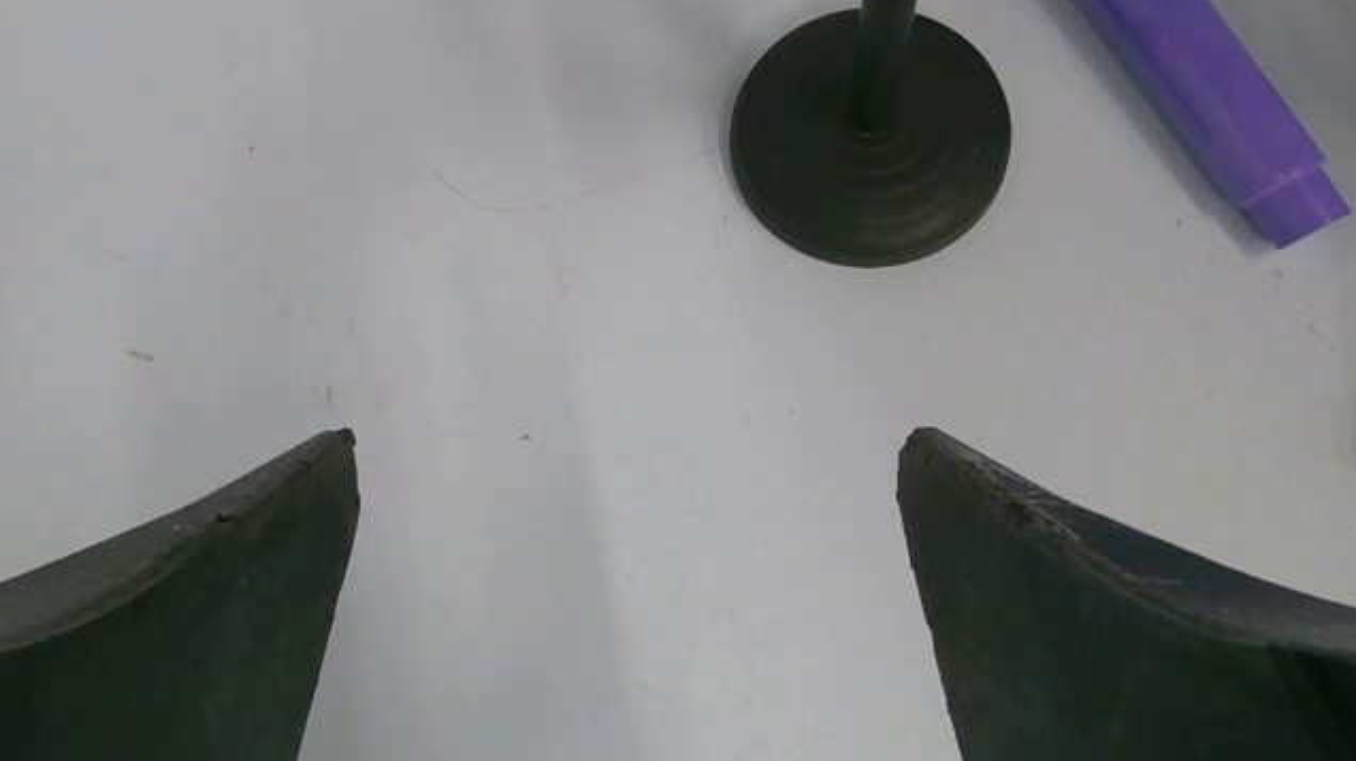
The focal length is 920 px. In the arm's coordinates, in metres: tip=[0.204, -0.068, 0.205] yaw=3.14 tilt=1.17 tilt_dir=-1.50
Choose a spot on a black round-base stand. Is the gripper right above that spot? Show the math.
Black round-base stand: pixel (873, 126)
Spot straight below the gripper: (725, 542)
Offset right in the image ≈ 0.064 m
Offset up in the image ≈ 0.152 m
Image right, in the arm's axes = (cos(yaw), sin(yaw)) = (cos(3.14), sin(3.14)) = (-1.000, 0.002)
Image up, in the arm's axes = (-sin(yaw), cos(yaw)) = (-0.002, -1.000)
Move = offset right * image right + offset up * image up = 0.064 * (-1.000, 0.002) + 0.152 * (-0.002, -1.000) = (-0.064, -0.152) m
Target = tip + move = (0.204, -0.068) + (-0.064, -0.152) = (0.140, -0.220) m
Distance to move = sqrt((-0.064)^2 + (-0.152)^2) = 0.165 m
Lined up (within 0.02 m)? 0.165 >= 0.02, so no
